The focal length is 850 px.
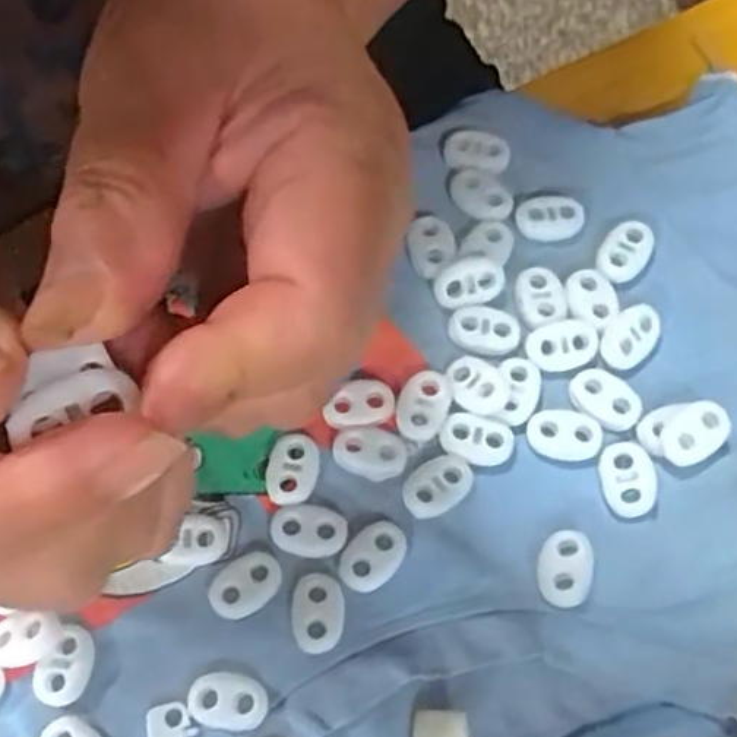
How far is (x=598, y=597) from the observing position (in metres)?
0.244

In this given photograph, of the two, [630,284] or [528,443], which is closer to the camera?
[528,443]

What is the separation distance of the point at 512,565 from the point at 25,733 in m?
0.147

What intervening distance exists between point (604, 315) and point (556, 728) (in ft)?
0.415

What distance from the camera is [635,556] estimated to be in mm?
250

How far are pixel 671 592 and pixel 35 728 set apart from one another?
0.184m

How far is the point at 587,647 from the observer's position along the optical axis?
23.6cm

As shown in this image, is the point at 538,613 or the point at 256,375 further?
the point at 538,613

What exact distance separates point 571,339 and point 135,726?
0.572 feet

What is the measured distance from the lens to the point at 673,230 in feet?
0.969

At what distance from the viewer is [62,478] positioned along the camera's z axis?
123 mm

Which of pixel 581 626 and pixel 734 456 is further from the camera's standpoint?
pixel 734 456

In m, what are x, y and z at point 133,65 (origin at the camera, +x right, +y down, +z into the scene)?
(-0.042, -0.053, 0.155)

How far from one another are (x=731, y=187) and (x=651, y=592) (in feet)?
0.473

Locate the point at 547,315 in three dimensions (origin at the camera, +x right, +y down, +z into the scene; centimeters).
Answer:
(5.6, -1.5, 27.9)

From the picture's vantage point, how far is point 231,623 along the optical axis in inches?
9.24

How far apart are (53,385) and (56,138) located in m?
0.117

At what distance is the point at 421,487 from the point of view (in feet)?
0.825

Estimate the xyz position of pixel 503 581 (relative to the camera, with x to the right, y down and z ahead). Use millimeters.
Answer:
(39, 63, 246)

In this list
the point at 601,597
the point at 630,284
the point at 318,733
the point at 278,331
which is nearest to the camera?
the point at 278,331

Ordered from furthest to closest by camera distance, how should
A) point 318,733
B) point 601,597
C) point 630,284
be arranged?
1. point 630,284
2. point 601,597
3. point 318,733

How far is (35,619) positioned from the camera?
222mm

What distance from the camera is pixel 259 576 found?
23.8 cm
